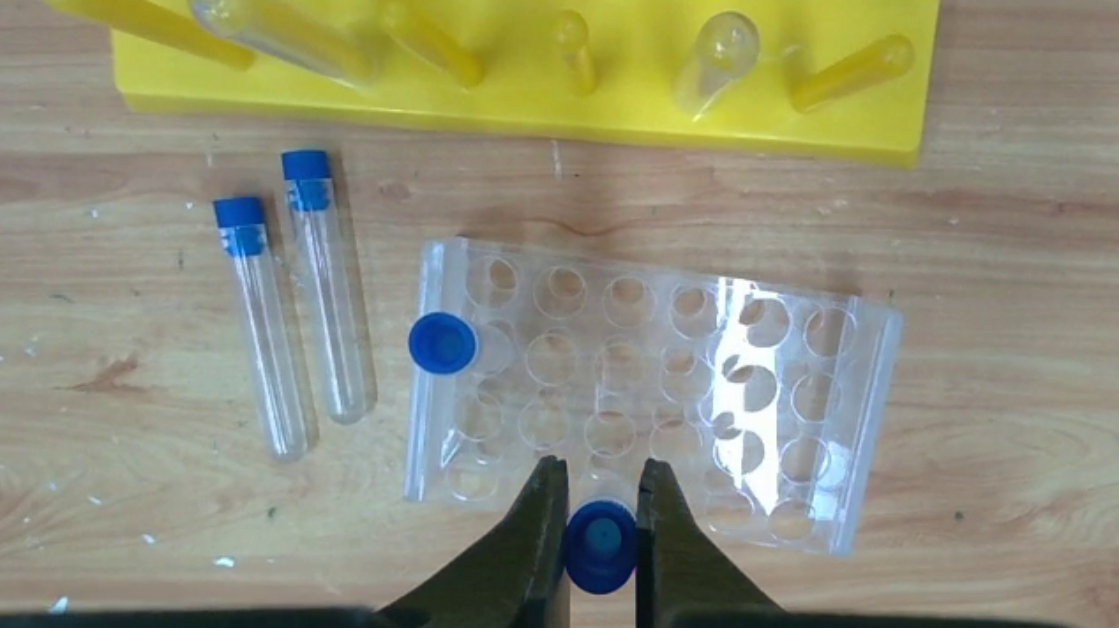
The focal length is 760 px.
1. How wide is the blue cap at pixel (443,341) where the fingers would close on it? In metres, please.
0.014 m.
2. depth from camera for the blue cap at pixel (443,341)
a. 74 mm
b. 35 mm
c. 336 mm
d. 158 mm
d
